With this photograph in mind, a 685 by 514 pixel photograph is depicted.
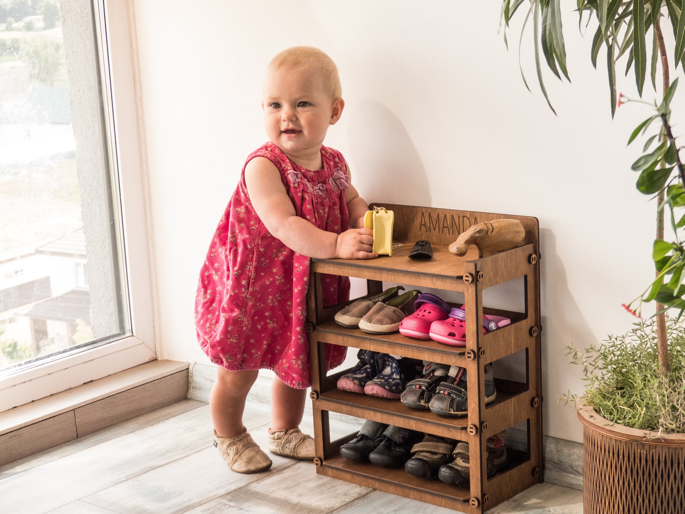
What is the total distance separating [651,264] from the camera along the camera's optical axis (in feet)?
4.88

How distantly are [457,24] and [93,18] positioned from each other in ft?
3.71

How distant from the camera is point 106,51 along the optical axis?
7.21 ft

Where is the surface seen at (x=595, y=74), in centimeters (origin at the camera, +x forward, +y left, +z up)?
(149, -50, 36)

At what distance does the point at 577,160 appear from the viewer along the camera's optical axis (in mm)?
1543

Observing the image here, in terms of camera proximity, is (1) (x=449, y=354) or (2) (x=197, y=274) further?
(2) (x=197, y=274)

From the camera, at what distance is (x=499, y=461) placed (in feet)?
5.27

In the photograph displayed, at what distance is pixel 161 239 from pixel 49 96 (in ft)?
1.72

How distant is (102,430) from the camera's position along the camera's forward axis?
6.95 feet

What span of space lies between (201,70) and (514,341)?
117 centimetres

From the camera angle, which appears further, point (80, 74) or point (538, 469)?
point (80, 74)

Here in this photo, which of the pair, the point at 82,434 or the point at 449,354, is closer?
the point at 449,354

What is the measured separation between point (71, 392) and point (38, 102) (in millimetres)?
816

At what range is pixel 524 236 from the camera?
1.55 m

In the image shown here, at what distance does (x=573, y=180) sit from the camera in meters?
1.55

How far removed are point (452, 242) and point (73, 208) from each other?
1.14 meters

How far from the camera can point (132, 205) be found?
2.29 meters

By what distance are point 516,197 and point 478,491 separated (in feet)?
2.05

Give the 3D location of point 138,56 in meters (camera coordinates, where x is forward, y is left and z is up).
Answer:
(2.24, 0.61, 0.60)

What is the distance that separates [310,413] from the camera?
2.07 meters

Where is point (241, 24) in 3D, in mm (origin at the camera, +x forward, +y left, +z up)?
(2006, 271, 622)
